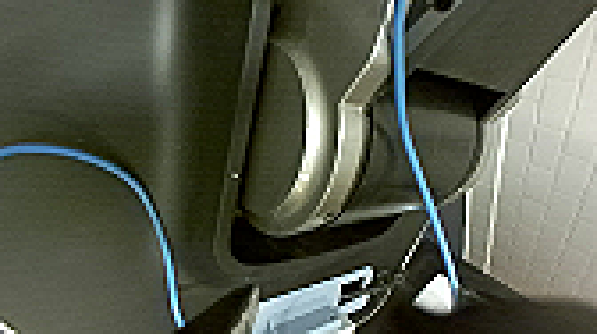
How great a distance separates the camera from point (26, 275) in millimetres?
159

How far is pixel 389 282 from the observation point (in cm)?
37.4

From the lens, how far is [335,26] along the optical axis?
0.467 feet

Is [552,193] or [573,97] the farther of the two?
[552,193]

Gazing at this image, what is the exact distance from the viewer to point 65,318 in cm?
17.7

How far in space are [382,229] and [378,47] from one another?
21.7cm

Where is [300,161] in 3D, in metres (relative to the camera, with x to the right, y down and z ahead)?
(0.003, -0.007, 0.154)

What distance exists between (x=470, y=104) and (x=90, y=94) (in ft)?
0.76

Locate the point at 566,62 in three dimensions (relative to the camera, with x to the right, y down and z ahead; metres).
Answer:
(0.733, -0.306, 0.852)

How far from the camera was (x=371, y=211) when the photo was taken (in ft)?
0.62

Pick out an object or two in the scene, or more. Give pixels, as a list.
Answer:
- thin blue cable (417, 179)

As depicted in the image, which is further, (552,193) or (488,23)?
(552,193)

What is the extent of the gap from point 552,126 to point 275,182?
1.13 m

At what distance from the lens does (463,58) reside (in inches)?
6.07

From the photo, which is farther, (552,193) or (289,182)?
(552,193)

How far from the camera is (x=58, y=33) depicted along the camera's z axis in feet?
0.48

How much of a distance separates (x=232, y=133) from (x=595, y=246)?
1410 mm

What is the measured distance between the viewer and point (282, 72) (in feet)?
0.53
